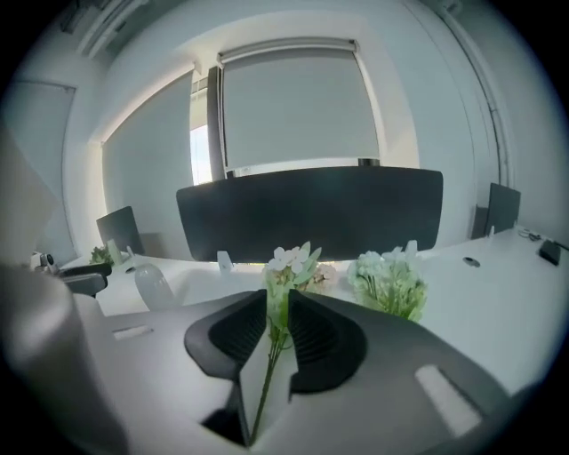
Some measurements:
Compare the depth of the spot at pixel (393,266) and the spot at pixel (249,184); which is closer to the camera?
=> I'd say the spot at pixel (393,266).
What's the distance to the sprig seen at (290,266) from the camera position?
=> Depth: 8.1 in.
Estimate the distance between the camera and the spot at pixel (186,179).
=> 20.8 in or so.
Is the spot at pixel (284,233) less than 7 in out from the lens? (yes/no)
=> no
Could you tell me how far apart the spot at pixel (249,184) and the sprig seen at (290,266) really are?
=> Approximately 8.1 in.
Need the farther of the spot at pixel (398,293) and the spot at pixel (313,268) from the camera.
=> Farther: the spot at pixel (313,268)
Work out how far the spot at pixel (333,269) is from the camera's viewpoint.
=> Its depth is about 8.3 in.
